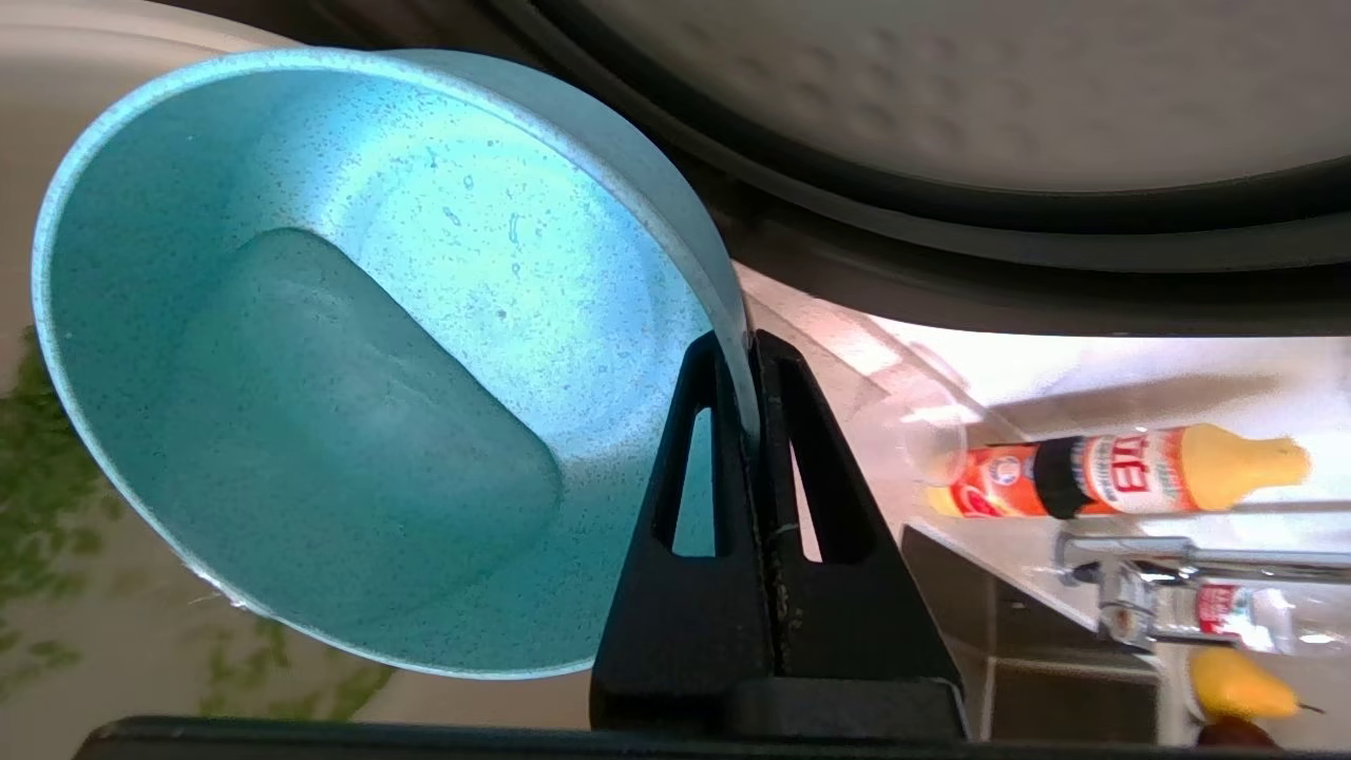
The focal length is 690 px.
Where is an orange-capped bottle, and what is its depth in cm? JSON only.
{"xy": [1188, 468], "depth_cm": 43.5}
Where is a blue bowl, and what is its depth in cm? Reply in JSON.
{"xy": [382, 267], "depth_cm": 15.4}
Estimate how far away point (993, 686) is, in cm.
97.3
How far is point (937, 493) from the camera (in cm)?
57.3
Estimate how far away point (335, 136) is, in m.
0.13
